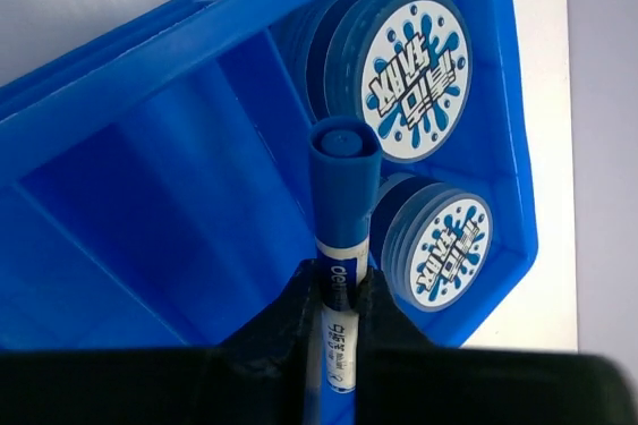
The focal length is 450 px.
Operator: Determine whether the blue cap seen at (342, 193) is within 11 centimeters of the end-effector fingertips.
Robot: yes
